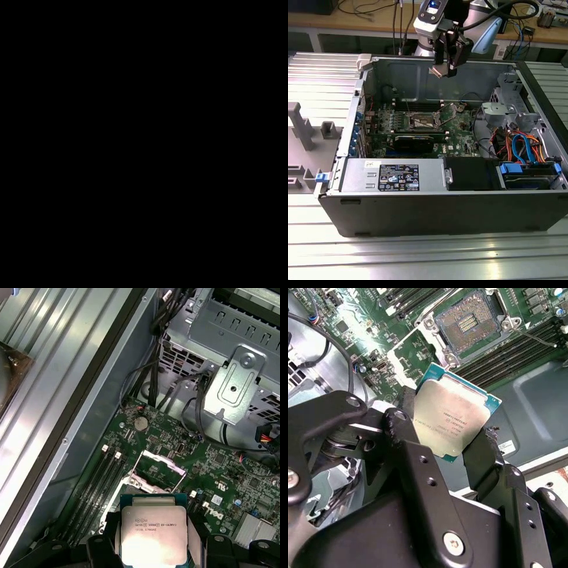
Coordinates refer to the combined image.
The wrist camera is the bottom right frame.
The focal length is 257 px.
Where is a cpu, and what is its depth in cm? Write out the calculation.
Position in the image: (451, 418)
Endpoints: (414, 397), (478, 432)
Size in the image = √((478 - 414)² + (432 - 397)²) = 73 px
Real size ≈ 4.1 cm
Depth = focal length × real size / size in the image = 257 × 4.1 / 73 = 14.4 cm
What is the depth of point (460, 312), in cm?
27.4
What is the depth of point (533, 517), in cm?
9.0
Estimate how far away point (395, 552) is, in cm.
6.1
